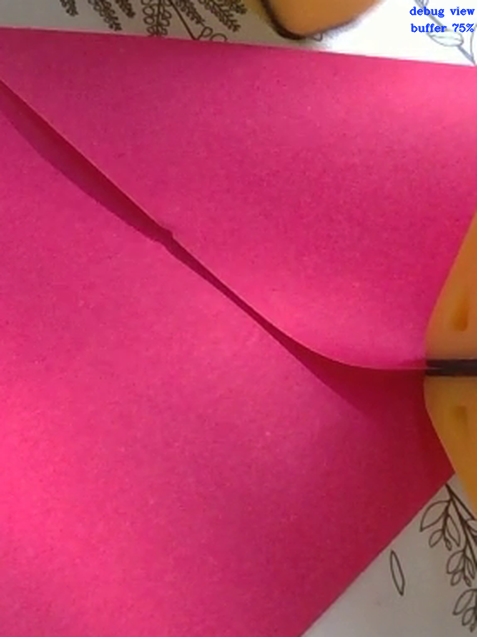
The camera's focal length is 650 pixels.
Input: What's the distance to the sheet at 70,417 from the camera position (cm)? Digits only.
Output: 8.6
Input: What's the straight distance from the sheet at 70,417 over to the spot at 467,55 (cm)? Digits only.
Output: 8.8
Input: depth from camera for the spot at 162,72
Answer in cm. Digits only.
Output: 10.2
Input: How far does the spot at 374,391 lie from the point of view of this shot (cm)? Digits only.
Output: 9.3
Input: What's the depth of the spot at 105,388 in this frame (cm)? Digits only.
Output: 8.8
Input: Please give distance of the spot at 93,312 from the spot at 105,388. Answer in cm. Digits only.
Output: 1.1
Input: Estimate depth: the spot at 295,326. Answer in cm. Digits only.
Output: 9.4
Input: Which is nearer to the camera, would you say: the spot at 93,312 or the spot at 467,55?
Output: spot at 93,312
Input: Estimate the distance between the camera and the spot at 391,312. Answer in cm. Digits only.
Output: 9.6
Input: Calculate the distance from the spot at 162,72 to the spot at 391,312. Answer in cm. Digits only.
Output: 5.0
